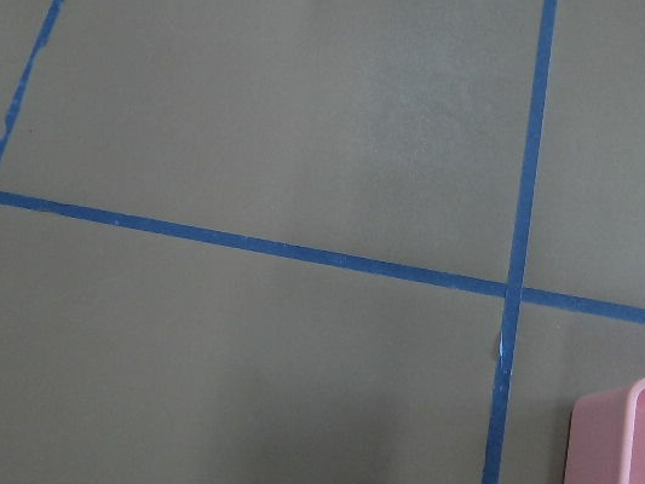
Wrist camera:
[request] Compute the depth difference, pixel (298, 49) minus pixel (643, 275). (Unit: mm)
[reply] Pixel (298, 49) sits 66 mm further back.
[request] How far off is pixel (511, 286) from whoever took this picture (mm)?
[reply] 380 mm from the camera.
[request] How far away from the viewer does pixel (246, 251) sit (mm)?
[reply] 403 mm from the camera.
